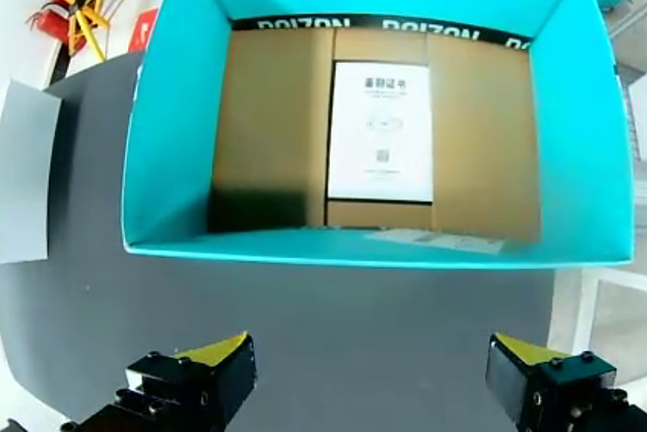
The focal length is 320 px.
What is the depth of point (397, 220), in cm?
34.7
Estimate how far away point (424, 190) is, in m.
0.346
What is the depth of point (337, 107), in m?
0.345
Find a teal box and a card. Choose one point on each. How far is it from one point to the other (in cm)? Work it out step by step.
Teal box: pixel (176, 95), depth ≈ 24.6 cm
Card: pixel (380, 133), depth ≈ 34.6 cm
Gap in the image plane ≈ 19.7 cm
Depth gap = 34.6 − 24.6 = 10.0 cm
Total distance = √(gap in the image plane² + depth gap²) = √(19.7² + 10.0²) = 22.1 cm
